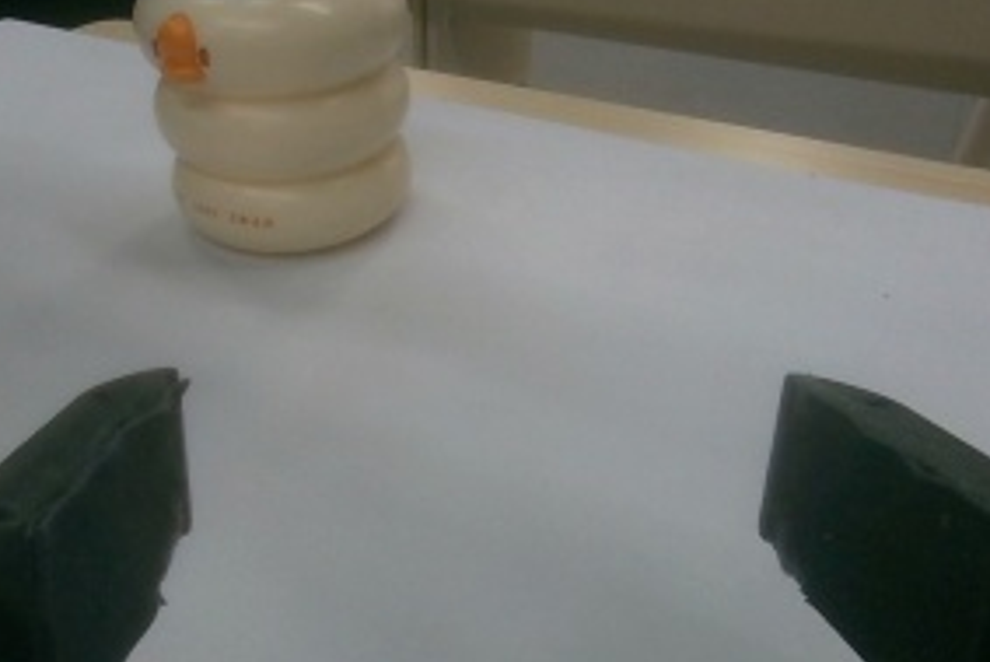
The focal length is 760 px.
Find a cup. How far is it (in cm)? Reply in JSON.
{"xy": [285, 92], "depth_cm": 27.1}
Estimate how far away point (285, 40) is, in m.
0.258
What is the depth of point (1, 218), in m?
0.345
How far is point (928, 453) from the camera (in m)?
0.078
